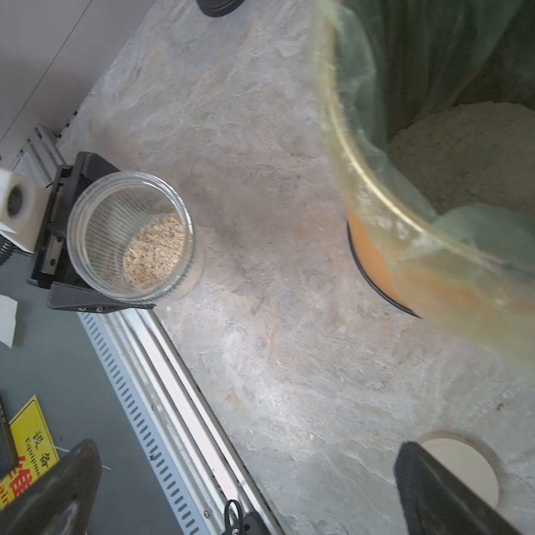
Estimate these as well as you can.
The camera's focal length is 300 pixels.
How far and in which direction is the round cream lid from the gripper's fingertips? Give it as x, y, z in cm using camera axes x forward, y right, z down.
21.9, 22.8, 13.2
In the camera frame (x forward, y right, z down), what are the coordinates of the little oatmeal if the origin is placed at the point where the gripper's fingertips meet? Use cm.
16.5, -8.4, -7.4
